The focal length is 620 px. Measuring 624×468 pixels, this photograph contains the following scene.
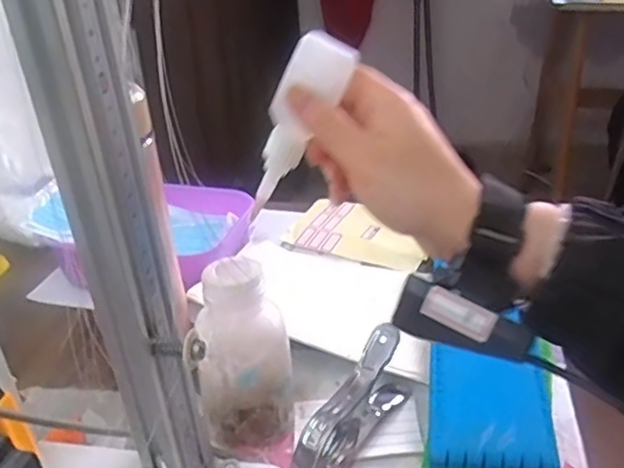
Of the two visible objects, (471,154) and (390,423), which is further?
(471,154)

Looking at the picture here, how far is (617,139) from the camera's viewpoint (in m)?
1.496

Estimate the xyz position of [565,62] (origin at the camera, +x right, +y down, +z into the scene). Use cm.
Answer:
(70.0, -47.3, 168.5)

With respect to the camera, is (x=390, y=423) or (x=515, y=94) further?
(x=515, y=94)

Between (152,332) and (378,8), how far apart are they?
1.742 metres

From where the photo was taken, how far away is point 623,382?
1.029ft

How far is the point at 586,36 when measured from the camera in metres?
1.568

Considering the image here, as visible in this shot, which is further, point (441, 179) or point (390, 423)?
point (390, 423)

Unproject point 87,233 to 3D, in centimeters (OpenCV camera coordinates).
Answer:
(-9.6, 0.0, 27.3)

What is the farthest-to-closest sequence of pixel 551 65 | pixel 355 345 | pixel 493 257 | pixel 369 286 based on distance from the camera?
pixel 551 65 → pixel 369 286 → pixel 355 345 → pixel 493 257

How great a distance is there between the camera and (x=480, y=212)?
317 mm

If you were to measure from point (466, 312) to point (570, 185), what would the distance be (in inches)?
76.96

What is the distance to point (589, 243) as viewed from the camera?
300 millimetres

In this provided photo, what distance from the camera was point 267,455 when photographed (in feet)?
1.431

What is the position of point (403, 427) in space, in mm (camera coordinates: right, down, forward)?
(65, 137, 440)

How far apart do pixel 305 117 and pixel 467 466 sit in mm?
238

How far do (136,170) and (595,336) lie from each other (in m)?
0.236

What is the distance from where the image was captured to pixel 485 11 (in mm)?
1736

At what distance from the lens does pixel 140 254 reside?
0.295 m

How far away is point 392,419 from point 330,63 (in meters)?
0.252

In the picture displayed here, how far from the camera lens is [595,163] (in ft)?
6.452

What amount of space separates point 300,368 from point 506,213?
0.254m

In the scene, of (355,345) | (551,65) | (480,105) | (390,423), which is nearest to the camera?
(390,423)
